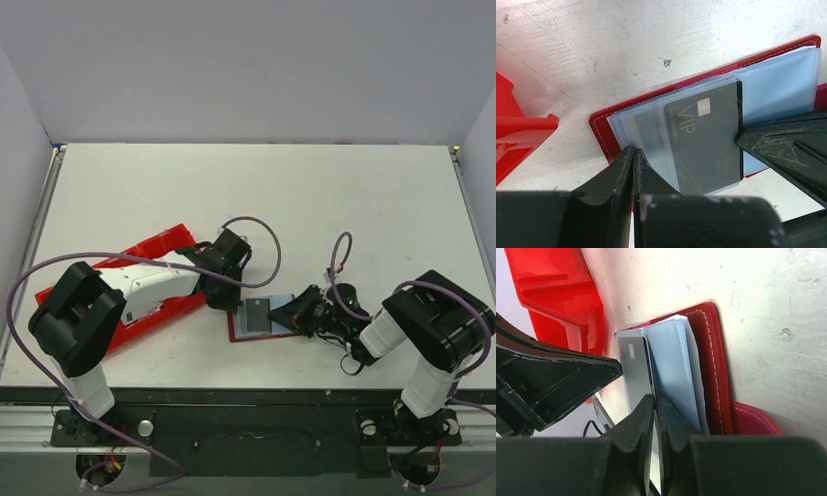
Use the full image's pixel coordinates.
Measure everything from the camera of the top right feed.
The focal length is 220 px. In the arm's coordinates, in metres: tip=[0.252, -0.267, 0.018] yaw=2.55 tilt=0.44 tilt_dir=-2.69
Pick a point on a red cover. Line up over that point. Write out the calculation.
Red cover: pixel (601, 138)
Where the gripper would land: (630, 143)
Error right in the picture: about -0.019 m
Error up in the picture: about 0.007 m
Picture right, in the arm's axes = (cos(yaw), sin(yaw)) = (cos(2.55), sin(2.55)) = (-0.830, 0.558)
Picture up, in the arm's axes = (-sin(yaw), cos(yaw)) = (-0.558, -0.830)
Move = error right * picture right + error up * picture up = -0.019 * (-0.830, 0.558) + 0.007 * (-0.558, -0.830) = (0.012, -0.016) m
New position = tip + move = (0.252, -0.267) + (0.012, -0.016) = (0.264, -0.283) m
Distance to move = sqrt(0.012^2 + (-0.016)^2) = 0.02000 m
Lined up to begin with (within 0.02 m)? 0.02000 >= 0.02, so no
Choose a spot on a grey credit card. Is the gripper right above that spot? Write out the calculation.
Grey credit card: pixel (705, 142)
Where the gripper would land: (630, 143)
Error right in the picture: about 0.052 m
Error up in the picture: about 0.000 m
Picture right, in the arm's axes = (cos(yaw), sin(yaw)) = (cos(2.55), sin(2.55)) = (-0.830, 0.558)
Picture up, in the arm's axes = (-sin(yaw), cos(yaw)) = (-0.558, -0.830)
Move = error right * picture right + error up * picture up = 0.052 * (-0.830, 0.558) + 0.000 * (-0.558, -0.830) = (-0.043, 0.029) m
New position = tip + move = (0.252, -0.267) + (-0.043, 0.029) = (0.209, -0.238) m
Distance to move = sqrt((-0.043)^2 + 0.029^2) = 0.052 m
Lined up (within 0.02 m)? 0.052 >= 0.02, so no
